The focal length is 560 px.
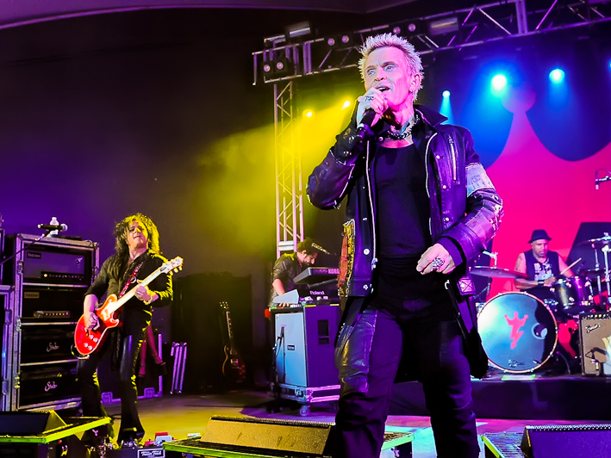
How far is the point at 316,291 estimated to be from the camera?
19.8ft

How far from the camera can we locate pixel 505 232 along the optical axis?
854 cm

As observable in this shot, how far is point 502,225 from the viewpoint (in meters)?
8.52

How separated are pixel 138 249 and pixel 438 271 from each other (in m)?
3.50

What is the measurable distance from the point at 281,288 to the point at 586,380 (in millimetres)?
3605

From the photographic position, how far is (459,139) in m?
1.96

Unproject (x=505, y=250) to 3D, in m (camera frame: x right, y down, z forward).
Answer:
(3.05, 0.34, 8.50)

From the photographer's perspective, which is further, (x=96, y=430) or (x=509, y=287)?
(x=509, y=287)

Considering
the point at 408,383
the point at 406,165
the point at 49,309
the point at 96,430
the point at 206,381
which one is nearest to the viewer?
the point at 406,165

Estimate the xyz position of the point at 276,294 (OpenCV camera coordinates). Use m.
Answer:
(-0.37, 0.84, 7.13)

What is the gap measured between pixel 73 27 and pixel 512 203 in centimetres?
684

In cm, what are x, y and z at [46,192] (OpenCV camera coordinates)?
(-333, -47, 729)

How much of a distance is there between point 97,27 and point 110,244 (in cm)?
311

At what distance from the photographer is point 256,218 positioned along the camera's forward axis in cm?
937

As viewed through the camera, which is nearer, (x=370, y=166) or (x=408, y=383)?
(x=370, y=166)

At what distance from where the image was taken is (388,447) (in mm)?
2453

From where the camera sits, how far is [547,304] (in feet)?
21.8

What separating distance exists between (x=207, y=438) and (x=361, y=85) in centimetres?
706

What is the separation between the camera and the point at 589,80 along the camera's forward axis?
27.1 ft

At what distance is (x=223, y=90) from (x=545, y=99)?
200 inches

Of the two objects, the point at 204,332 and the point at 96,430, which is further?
the point at 204,332

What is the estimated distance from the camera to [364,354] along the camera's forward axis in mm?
1739

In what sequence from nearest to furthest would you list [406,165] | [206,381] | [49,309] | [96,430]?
[406,165]
[96,430]
[49,309]
[206,381]
